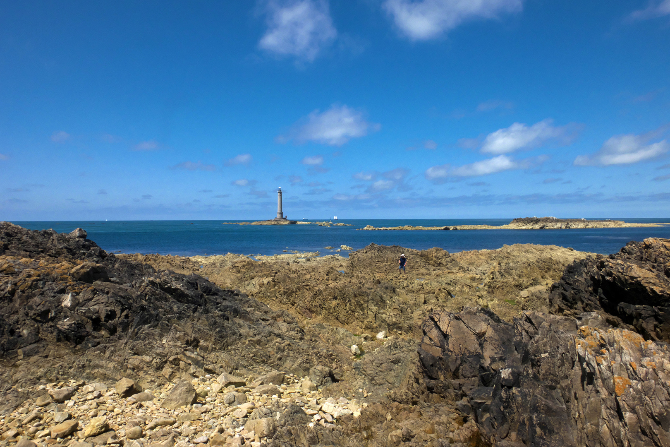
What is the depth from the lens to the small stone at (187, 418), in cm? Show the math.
Edges: (177, 419), (200, 415)
Actual size across the view: about 43.5 cm
Size in the image = sqrt((200 - 177)^2 + (419 - 415)^2) = 23 px
Focal length: about 330 px
Distance = focal length * actual size / size in the image = 330 * 43.5 / 23 = 624.1 cm
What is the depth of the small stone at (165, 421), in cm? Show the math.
Edges: (154, 421), (176, 421)
Actual size across the view: about 39.8 cm
Size in the image = 176 - 154 = 22 px
Distance = focal length * actual size / size in the image = 330 * 39.8 / 22 = 597.0 cm
